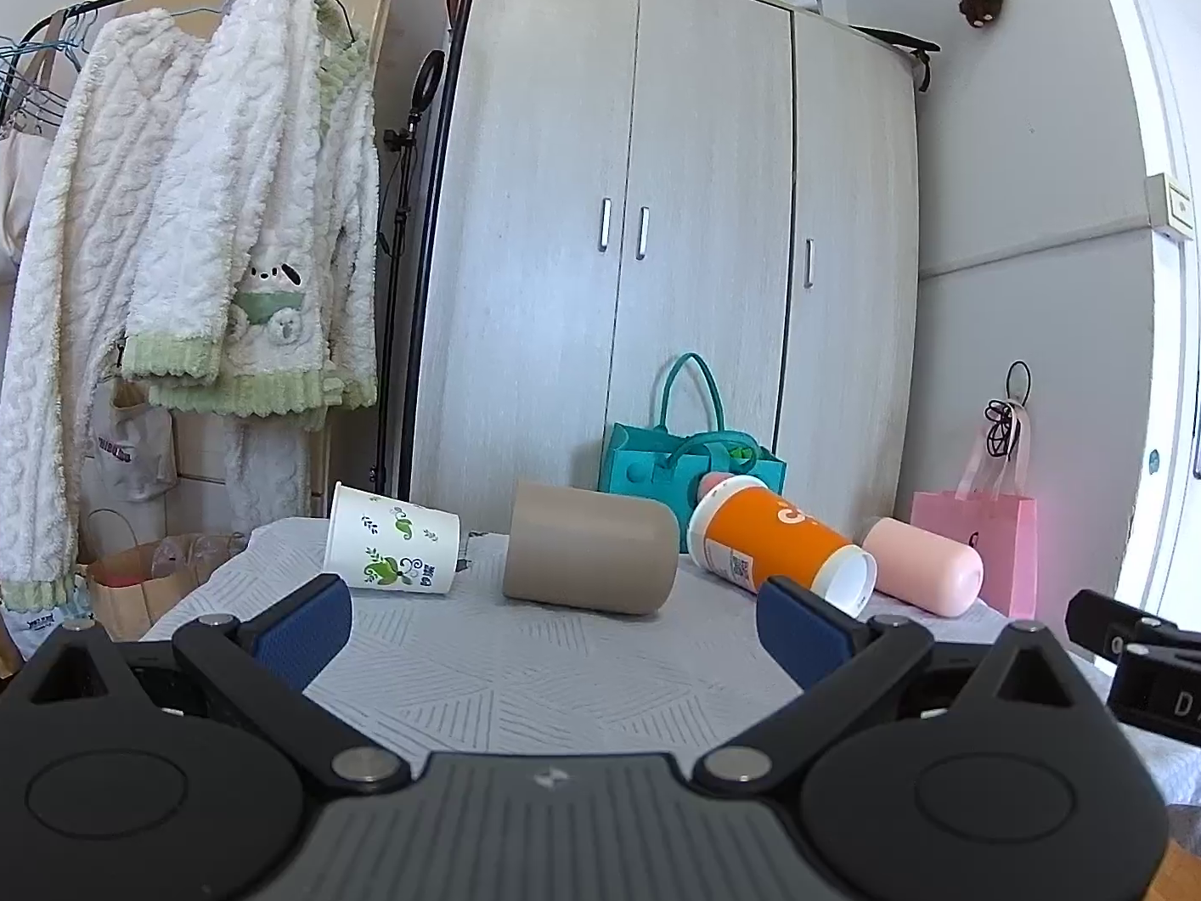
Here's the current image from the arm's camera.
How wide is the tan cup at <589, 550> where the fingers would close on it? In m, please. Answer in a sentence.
The real-world width of the tan cup at <589, 550> is close to 0.073 m.
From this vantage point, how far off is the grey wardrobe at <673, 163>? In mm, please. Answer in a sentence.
Relative to the camera, the grey wardrobe at <673, 163> sits at a depth of 1104 mm.
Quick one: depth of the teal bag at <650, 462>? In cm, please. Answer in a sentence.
The z-distance from the camera to the teal bag at <650, 462> is 95.3 cm.
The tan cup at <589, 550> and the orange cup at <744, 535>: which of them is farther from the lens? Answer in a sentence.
As for the tan cup at <589, 550> and the orange cup at <744, 535>, the farther away is the orange cup.
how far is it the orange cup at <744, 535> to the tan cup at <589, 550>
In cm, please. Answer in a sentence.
A straight line from the orange cup at <744, 535> to the tan cup at <589, 550> would be 13.6 cm long.
